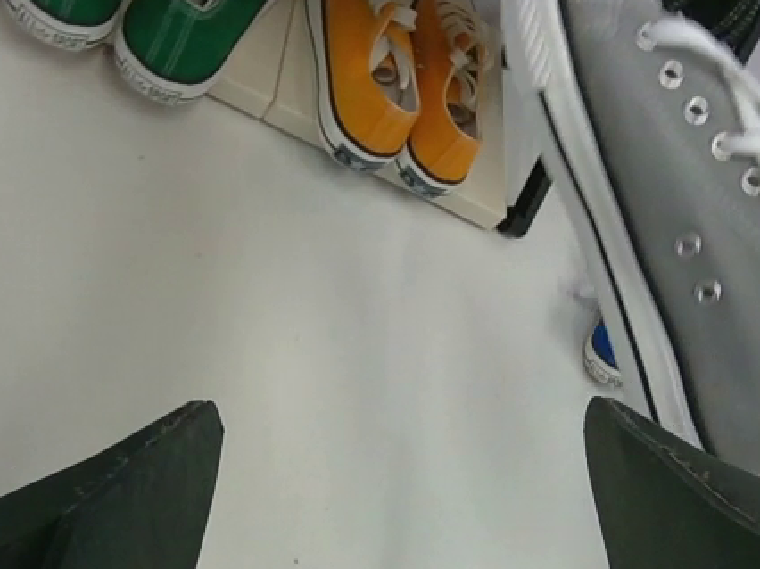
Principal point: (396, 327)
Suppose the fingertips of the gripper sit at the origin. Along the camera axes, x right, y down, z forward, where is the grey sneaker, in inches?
(4.1, -2.5, 3.6)

